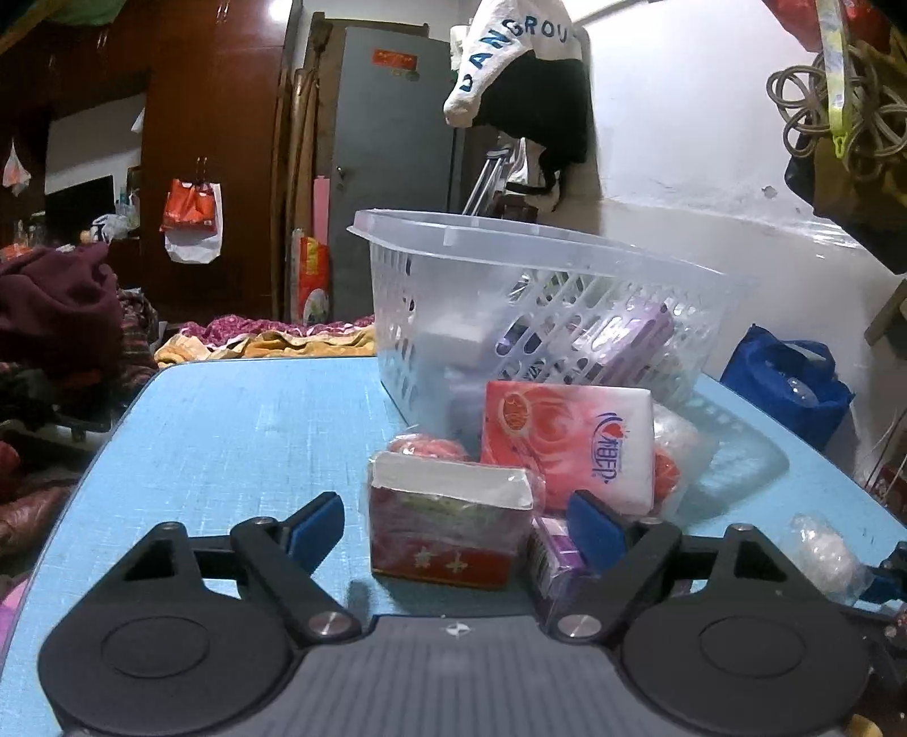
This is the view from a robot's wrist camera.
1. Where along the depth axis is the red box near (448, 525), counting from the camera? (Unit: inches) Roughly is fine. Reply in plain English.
Measured from the camera, the red box near (448, 525) is 6 in away.
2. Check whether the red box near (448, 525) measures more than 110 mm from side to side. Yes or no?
no
